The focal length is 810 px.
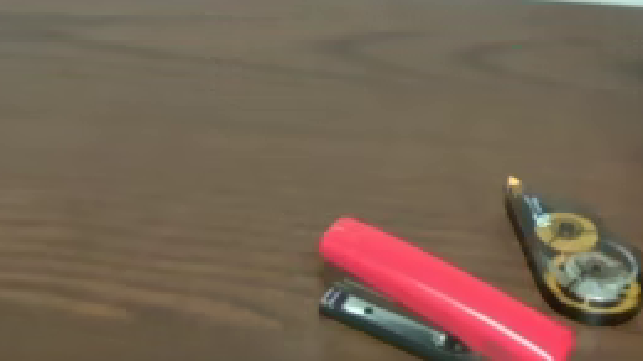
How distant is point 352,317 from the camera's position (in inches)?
12.57

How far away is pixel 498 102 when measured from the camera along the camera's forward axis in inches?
18.65

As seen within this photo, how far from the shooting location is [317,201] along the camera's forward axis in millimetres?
394

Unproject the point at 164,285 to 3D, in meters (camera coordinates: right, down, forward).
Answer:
(-0.066, 0.045, 0.343)

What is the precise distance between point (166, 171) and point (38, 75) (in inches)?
5.19

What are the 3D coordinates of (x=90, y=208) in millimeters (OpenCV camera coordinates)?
(-108, 14, 386)

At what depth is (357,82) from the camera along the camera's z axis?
1.606 feet

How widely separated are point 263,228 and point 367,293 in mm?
78

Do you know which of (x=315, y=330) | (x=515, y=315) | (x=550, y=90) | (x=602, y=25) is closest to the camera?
(x=515, y=315)

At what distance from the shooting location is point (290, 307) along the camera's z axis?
0.33 m

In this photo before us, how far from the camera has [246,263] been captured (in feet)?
1.17

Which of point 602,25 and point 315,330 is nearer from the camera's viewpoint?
point 315,330

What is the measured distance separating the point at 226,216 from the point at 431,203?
0.10 meters

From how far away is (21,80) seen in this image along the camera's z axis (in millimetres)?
483

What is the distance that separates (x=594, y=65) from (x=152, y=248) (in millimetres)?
313

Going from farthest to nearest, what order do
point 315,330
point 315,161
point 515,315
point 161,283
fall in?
point 315,161
point 161,283
point 315,330
point 515,315

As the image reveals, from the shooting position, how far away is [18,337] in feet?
1.05

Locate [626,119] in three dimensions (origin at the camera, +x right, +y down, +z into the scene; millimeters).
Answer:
(179, -35, 461)

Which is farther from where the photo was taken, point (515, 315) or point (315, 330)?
point (315, 330)

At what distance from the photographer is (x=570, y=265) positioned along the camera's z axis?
0.34 m

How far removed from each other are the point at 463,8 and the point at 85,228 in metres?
0.33

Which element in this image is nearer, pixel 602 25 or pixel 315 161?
pixel 315 161

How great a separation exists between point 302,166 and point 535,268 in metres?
0.13
